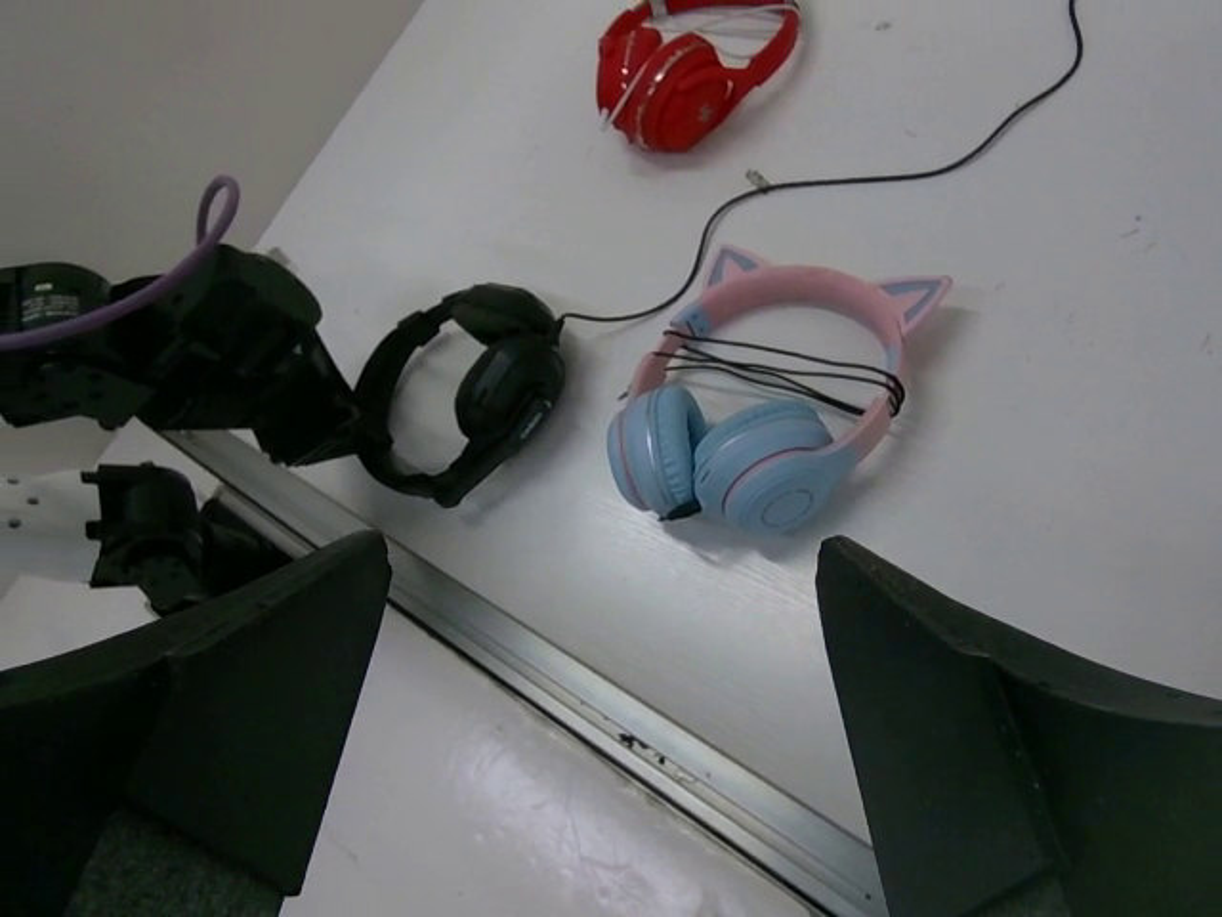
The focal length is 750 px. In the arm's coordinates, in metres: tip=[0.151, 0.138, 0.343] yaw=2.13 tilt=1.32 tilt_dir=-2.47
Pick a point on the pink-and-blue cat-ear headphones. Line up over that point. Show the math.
Pink-and-blue cat-ear headphones: pixel (760, 469)
Where the gripper would land: (855, 708)
Error right in the image ≈ -0.026 m
Error up in the image ≈ 0.122 m
Image right, in the arm's axes = (cos(yaw), sin(yaw)) = (cos(2.13), sin(2.13)) = (-0.531, 0.848)
Image up, in the arm's axes = (-sin(yaw), cos(yaw)) = (-0.848, -0.531)
Move = error right * image right + error up * image up = -0.026 * (-0.531, 0.848) + 0.122 * (-0.848, -0.531) = (-0.090, -0.087) m
Target = tip + move = (0.151, 0.138) + (-0.090, -0.087) = (0.061, 0.051) m
Distance to move = sqrt((-0.090)^2 + (-0.087)^2) = 0.125 m
Lined up to begin with (within 0.02 m)? 0.125 >= 0.02, so no
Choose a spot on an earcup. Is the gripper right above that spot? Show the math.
Earcup: pixel (655, 434)
Where the gripper would land: (855, 708)
Error right in the image ≈ -0.088 m
Error up in the image ≈ 0.154 m
Image right, in the arm's axes = (cos(yaw), sin(yaw)) = (cos(2.13), sin(2.13)) = (-0.531, 0.848)
Image up, in the arm's axes = (-sin(yaw), cos(yaw)) = (-0.848, -0.531)
Move = error right * image right + error up * image up = -0.088 * (-0.531, 0.848) + 0.154 * (-0.848, -0.531) = (-0.084, -0.156) m
Target = tip + move = (0.151, 0.138) + (-0.084, -0.156) = (0.067, -0.018) m
Distance to move = sqrt((-0.084)^2 + (-0.156)^2) = 0.177 m
Lined up (within 0.02 m)? 0.177 >= 0.02, so no
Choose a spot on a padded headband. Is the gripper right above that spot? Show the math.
Padded headband: pixel (892, 306)
Where the gripper would land: (855, 708)
Error right in the image ≈ 0.057 m
Error up in the image ≈ 0.236 m
Image right, in the arm's axes = (cos(yaw), sin(yaw)) = (cos(2.13), sin(2.13)) = (-0.531, 0.848)
Image up, in the arm's axes = (-sin(yaw), cos(yaw)) = (-0.848, -0.531)
Move = error right * image right + error up * image up = 0.057 * (-0.531, 0.848) + 0.236 * (-0.848, -0.531) = (-0.230, -0.077) m
Target = tip + move = (0.151, 0.138) + (-0.230, -0.077) = (-0.079, 0.061) m
Distance to move = sqrt((-0.230)^2 + (-0.077)^2) = 0.243 m
Lined up (within 0.02 m)? 0.243 >= 0.02, so no
